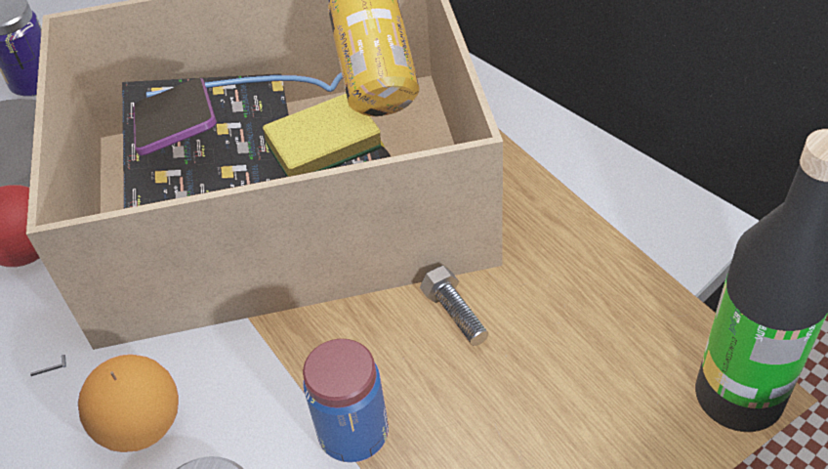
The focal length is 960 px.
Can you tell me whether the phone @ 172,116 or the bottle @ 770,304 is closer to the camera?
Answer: That would be the bottle.
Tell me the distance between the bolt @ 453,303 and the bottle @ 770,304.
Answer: About 11.8 in, straight-line.
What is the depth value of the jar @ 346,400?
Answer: I'd say 29.2 in.
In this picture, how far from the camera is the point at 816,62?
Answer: 45.5 in or so.
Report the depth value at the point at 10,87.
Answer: It's roughly 45.4 in from the lens.
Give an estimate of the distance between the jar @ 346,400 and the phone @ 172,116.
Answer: Looks like 13.4 in.
